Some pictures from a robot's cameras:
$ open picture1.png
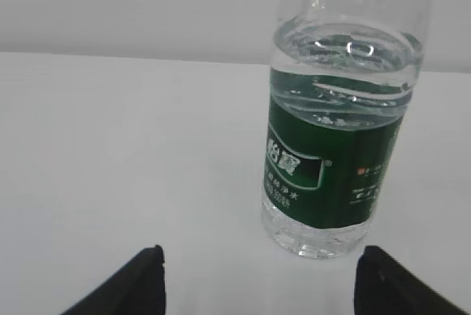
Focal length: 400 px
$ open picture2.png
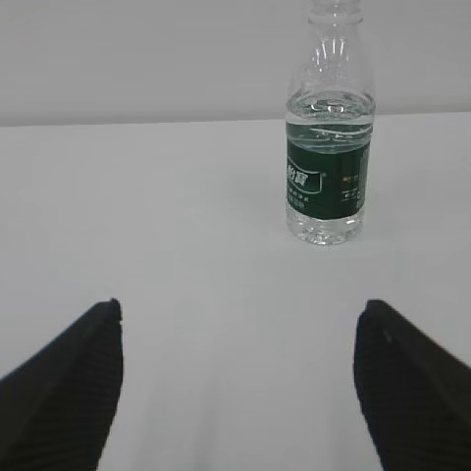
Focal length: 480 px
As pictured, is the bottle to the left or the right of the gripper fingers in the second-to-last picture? right
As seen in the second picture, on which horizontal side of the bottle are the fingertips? left
